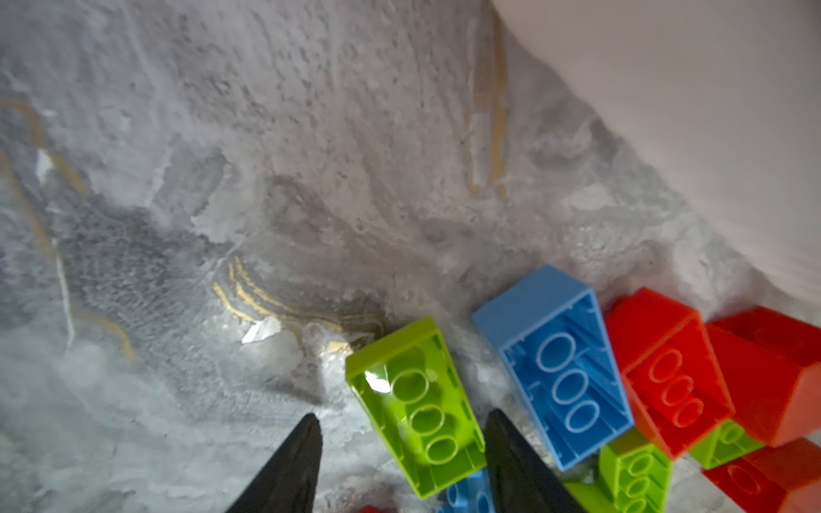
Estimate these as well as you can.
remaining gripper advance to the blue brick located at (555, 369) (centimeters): 0.6
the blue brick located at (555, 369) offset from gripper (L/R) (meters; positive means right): 0.050
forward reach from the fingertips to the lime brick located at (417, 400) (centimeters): 0.5
